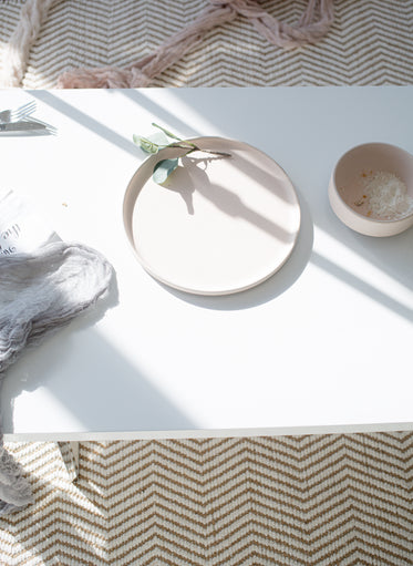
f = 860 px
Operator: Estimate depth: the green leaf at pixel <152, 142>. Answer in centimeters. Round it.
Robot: It's about 126 cm away.
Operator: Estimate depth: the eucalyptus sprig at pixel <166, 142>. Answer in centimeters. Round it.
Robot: It's about 126 cm away.
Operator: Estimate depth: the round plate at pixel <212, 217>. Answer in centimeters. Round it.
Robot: It's about 126 cm away.
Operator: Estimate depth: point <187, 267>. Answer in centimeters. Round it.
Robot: It's about 122 cm away.
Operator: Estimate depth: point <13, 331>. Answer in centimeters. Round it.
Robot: It's about 115 cm away.
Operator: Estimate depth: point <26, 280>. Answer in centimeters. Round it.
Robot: It's about 122 cm away.
